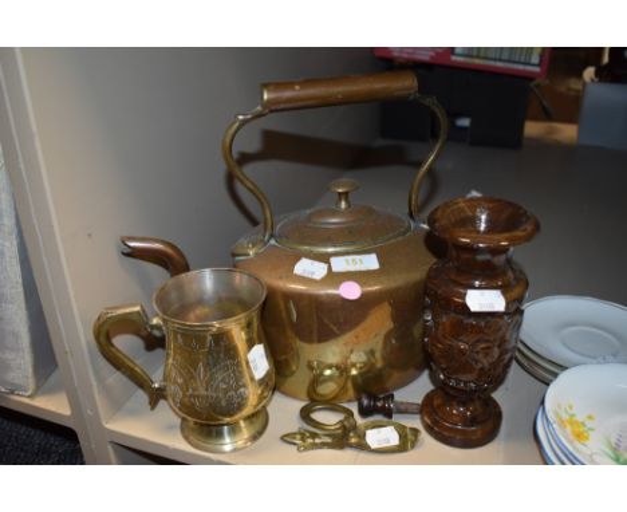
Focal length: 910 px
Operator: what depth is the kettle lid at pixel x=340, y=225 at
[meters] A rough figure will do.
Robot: approx. 0.81 meters
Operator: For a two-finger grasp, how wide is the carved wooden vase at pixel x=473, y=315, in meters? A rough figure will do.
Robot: approx. 0.08 meters
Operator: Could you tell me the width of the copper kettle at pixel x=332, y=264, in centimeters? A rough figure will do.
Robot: approx. 28 centimeters
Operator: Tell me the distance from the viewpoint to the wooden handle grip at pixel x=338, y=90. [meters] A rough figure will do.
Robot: approx. 0.78 meters
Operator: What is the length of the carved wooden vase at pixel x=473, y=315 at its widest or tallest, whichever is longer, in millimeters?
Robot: approx. 201 millimeters
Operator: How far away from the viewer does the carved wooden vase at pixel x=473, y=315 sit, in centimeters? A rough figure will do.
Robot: approx. 71 centimeters
